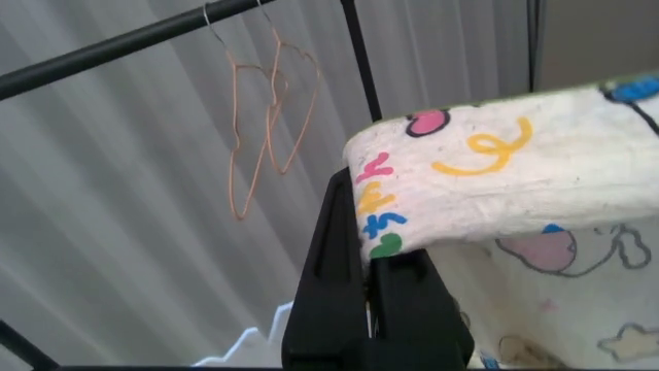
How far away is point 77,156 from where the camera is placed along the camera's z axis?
3.017 feet

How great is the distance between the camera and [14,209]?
0.90 meters

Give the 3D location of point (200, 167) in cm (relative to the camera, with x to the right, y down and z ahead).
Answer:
(-41.7, -6.5, 108.3)

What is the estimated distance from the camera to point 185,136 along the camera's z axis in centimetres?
102.9

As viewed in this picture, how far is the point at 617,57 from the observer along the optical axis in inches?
45.10

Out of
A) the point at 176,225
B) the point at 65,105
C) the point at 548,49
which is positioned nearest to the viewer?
the point at 65,105

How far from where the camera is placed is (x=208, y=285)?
4.100 feet

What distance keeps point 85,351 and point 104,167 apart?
26.16 inches

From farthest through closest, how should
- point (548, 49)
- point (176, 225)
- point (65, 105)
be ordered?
point (548, 49) → point (176, 225) → point (65, 105)

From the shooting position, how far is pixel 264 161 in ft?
3.86

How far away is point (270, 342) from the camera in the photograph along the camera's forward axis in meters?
1.33

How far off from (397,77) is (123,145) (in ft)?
3.18

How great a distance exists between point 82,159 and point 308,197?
72.2cm

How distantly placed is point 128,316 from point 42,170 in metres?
0.56

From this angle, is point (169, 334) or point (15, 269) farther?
point (169, 334)

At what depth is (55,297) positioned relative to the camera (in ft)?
3.31

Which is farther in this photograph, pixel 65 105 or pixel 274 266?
pixel 274 266

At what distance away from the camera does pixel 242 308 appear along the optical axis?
1.34 metres

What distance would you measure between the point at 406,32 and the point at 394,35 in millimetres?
48

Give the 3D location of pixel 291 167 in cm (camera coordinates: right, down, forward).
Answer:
(-13.2, -7.2, 121.6)

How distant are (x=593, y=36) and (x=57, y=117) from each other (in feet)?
5.67

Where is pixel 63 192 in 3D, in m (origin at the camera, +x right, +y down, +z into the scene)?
(-0.754, 0.014, 0.934)
